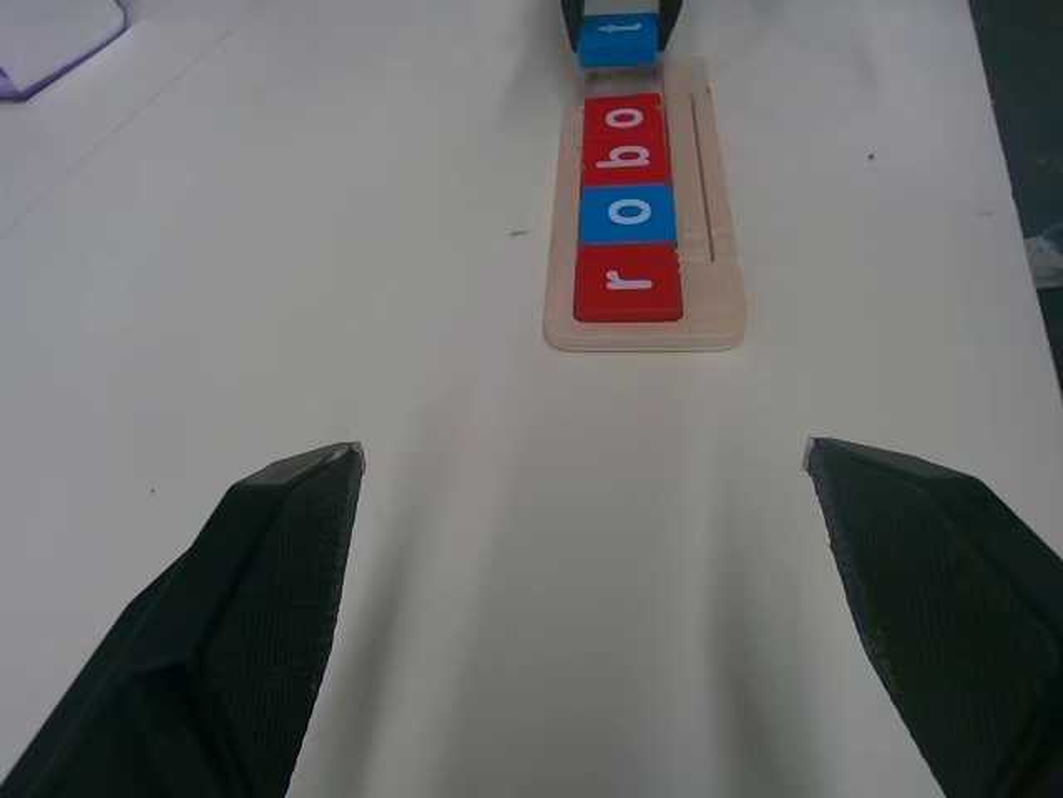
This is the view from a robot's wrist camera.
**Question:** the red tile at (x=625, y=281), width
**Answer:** 3.0 cm.

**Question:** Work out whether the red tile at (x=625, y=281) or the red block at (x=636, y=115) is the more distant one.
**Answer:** The red block.

